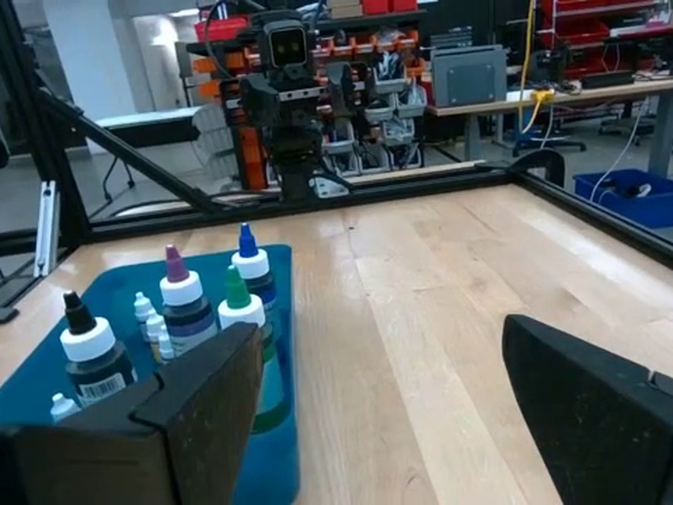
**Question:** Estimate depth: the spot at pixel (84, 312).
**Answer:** Around 0.26 meters.

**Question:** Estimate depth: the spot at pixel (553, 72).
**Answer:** Around 2.56 meters.

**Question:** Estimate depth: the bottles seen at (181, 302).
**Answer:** Around 0.32 meters.

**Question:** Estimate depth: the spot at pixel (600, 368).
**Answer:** Around 0.07 meters.

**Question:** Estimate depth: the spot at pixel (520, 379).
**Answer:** Around 0.10 meters.

